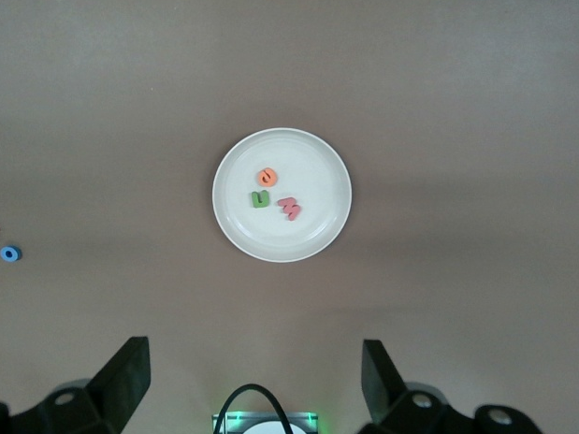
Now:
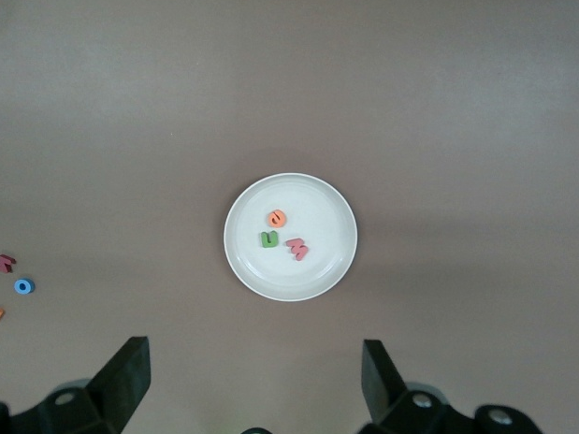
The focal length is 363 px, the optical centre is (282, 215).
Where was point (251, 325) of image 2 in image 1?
[244, 286]
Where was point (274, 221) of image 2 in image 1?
[265, 180]
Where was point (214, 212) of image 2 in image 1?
[202, 172]
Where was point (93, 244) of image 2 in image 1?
[77, 209]
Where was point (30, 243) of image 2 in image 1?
[12, 209]
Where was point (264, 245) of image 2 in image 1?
[255, 205]
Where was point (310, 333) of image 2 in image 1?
[304, 293]
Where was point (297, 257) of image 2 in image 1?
[290, 217]
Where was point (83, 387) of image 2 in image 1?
on the gripper
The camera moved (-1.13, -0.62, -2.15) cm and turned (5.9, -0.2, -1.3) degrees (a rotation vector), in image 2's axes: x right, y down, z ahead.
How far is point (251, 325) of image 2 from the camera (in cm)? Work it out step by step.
Same point in image 1: (244, 286)
Lens distortion: small
Corrected for the turn = (244, 286) rotated by (-5.9, 0.2, 1.3) degrees = (242, 325)
Disparity in x = 242 - 251 = -9 px, too small to triangulate
Depth ≈ 59.3 cm
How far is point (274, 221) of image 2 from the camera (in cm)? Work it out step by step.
Same point in image 1: (265, 180)
Lens distortion: small
Corrected for the turn = (265, 180) rotated by (-5.9, 0.2, 1.3) degrees = (267, 217)
Disparity in x = 267 - 274 = -7 px, too small to triangulate
Depth ≈ 55.0 cm
